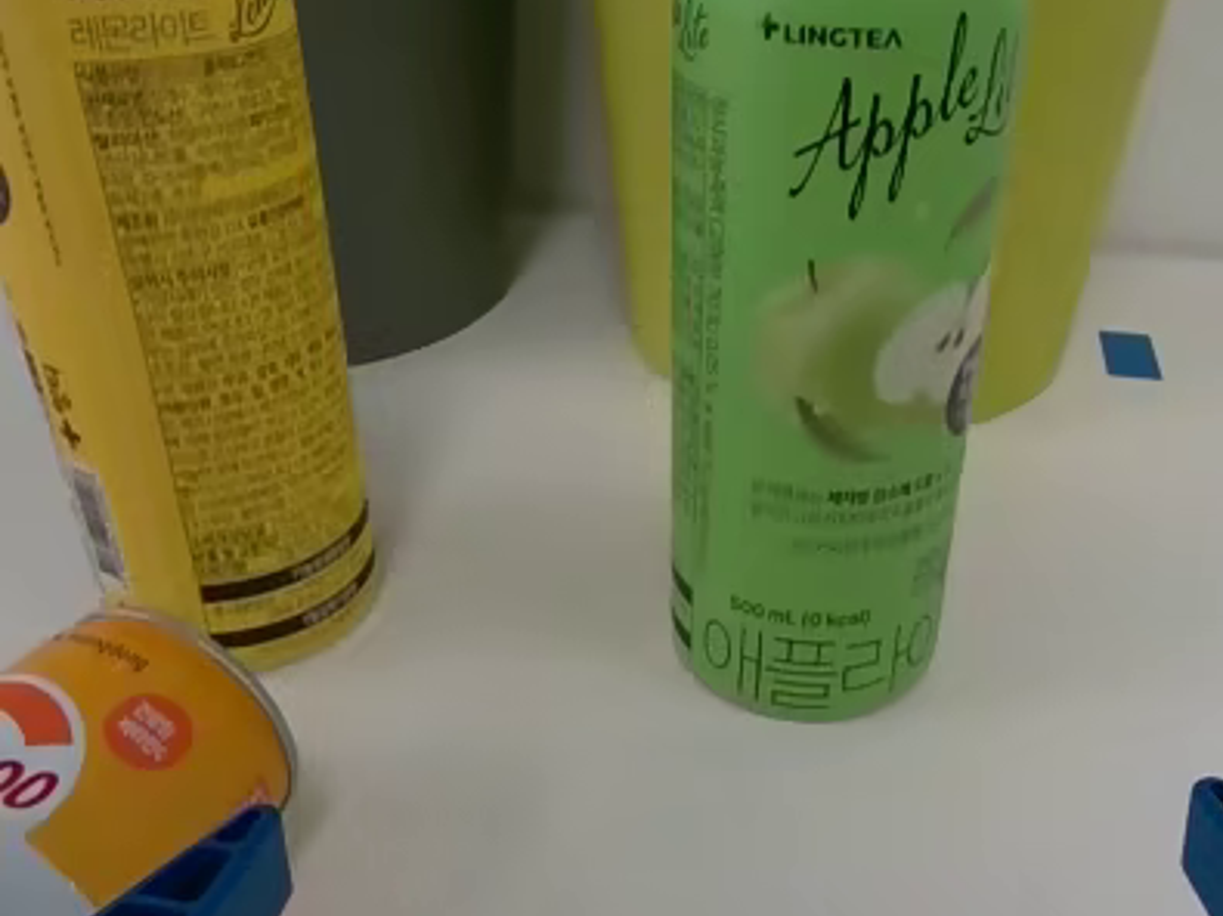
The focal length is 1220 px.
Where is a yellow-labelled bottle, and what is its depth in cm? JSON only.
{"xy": [168, 270], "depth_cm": 22.5}
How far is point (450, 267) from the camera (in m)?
0.418
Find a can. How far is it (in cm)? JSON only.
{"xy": [106, 753], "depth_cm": 19.0}
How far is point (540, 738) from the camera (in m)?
0.265
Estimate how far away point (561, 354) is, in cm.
42.2
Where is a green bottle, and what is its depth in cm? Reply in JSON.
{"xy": [849, 35], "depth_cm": 19.2}
